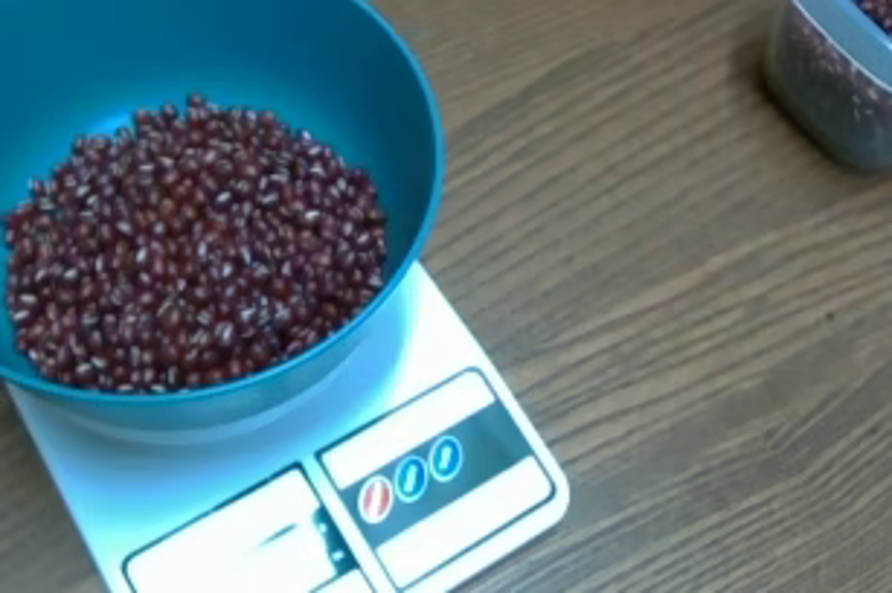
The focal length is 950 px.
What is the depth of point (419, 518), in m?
0.322
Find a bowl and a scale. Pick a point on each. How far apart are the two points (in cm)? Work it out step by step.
Bowl: at (135, 24), depth: about 33.0 cm
Scale: at (283, 527), depth: about 31.5 cm
Gap in the image plane: about 18.2 cm
Depth gap = 33.0 - 31.5 = 1.5 cm
Distance = sqrt(gap in the image plane^2 + depth gap^2) = sqrt(18.2^2 + 1.5^2) = 18.3 cm
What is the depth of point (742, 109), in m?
0.432
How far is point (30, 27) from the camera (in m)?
0.311
